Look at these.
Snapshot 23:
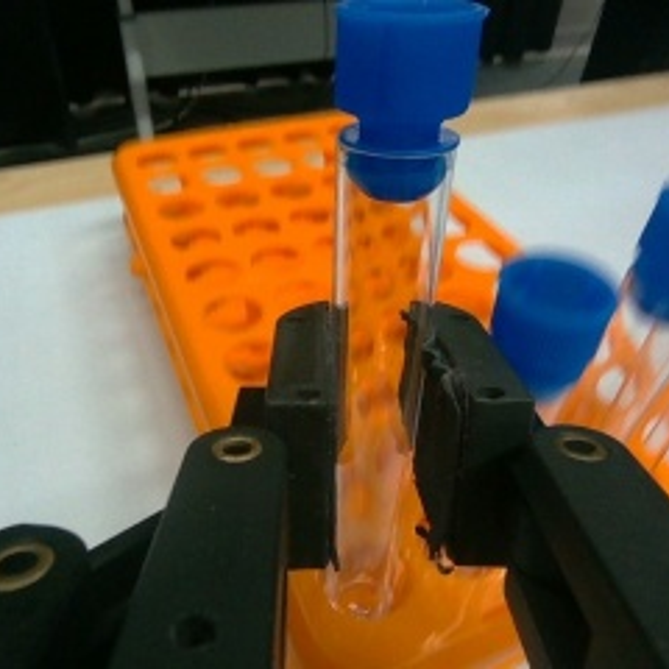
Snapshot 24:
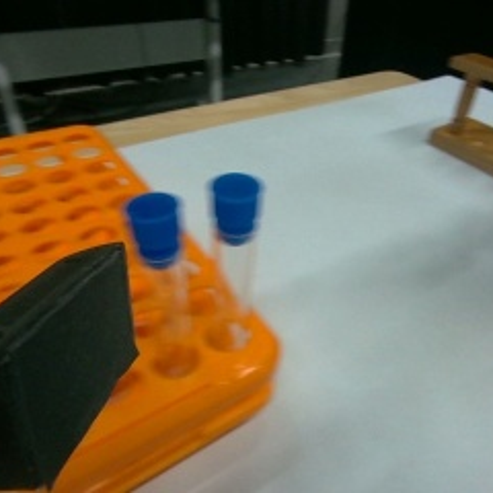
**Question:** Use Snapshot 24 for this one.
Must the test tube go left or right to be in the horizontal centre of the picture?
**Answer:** right

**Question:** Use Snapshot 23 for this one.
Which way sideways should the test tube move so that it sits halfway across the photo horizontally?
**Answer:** left

